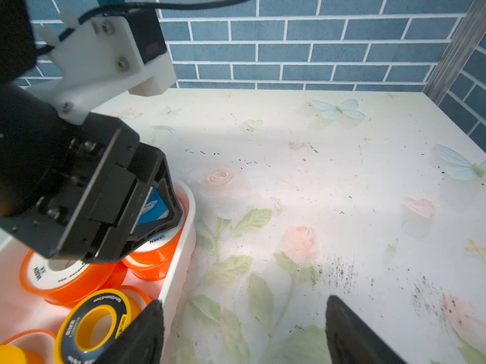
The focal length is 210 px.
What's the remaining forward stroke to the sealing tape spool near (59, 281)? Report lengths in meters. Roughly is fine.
0.06 meters.

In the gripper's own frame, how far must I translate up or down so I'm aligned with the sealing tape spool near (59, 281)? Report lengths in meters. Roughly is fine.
Down 0.06 meters.

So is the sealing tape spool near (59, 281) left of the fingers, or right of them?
Left.

